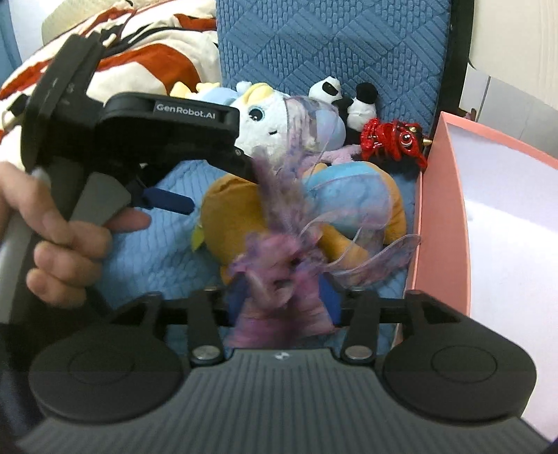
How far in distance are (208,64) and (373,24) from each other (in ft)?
1.019

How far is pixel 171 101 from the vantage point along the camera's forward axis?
0.128 m

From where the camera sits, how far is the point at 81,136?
11.2cm

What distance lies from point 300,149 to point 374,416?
1.053 feet

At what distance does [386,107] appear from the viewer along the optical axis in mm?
315

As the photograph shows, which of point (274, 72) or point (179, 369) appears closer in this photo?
point (179, 369)

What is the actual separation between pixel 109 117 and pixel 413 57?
1.067 feet

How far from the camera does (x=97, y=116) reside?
0.116 meters

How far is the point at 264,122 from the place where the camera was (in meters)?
0.317

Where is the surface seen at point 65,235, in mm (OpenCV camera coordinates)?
(-117, 9, 103)

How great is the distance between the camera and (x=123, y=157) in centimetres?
14.3

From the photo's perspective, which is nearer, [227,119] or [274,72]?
[227,119]

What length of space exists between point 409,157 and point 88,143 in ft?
1.092

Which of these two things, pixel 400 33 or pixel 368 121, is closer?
pixel 400 33

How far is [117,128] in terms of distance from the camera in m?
0.118

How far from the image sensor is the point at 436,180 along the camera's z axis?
0.751 feet

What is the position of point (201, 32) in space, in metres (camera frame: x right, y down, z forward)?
(-0.184, -0.421, 0.452)

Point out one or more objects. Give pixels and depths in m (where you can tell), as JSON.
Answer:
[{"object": "pink box", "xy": [450, 217], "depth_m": 0.163}, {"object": "striped cushion", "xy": [140, 70], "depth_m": 0.327}, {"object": "blurred purple ribbon bow", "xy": [283, 265]}]
